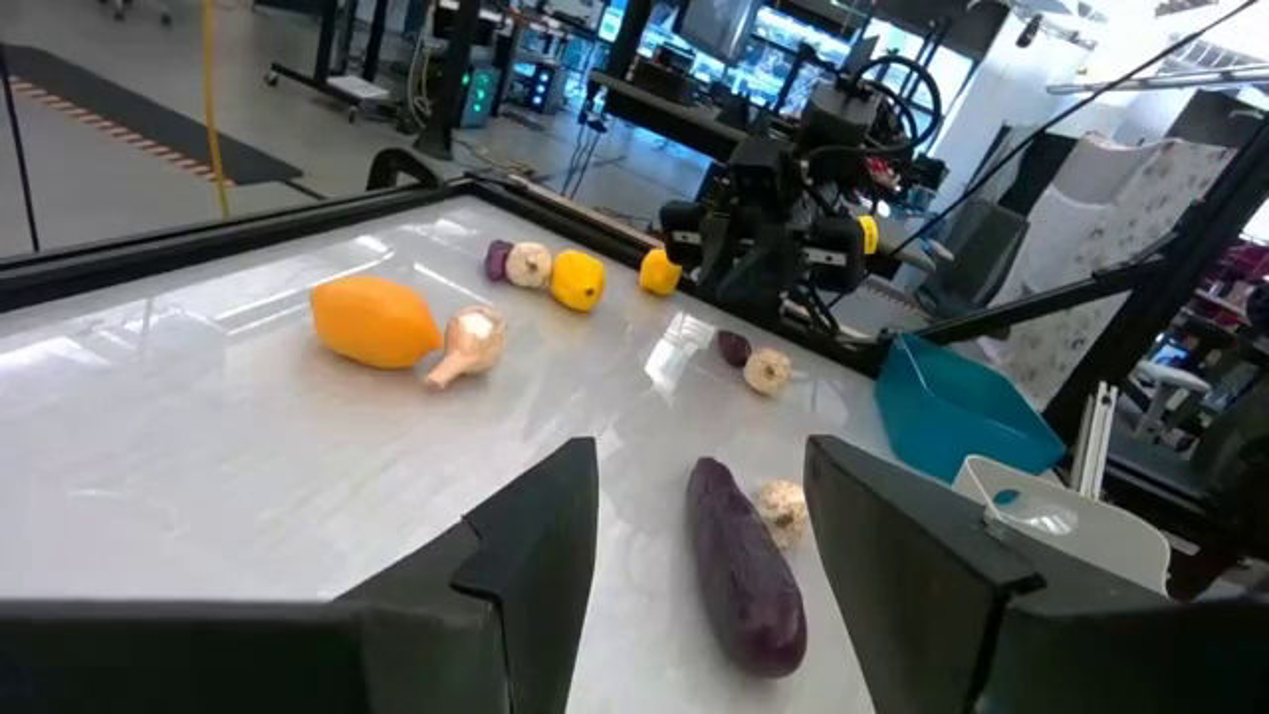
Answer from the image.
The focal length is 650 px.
Query: Exceeds 3.5 in in width: the eggplant? Return a boolean.
Result: false
Query: The eggplant is how far from the camera? Report lengths in inches.
Result: The z-distance from the camera to the eggplant is 11.7 in.
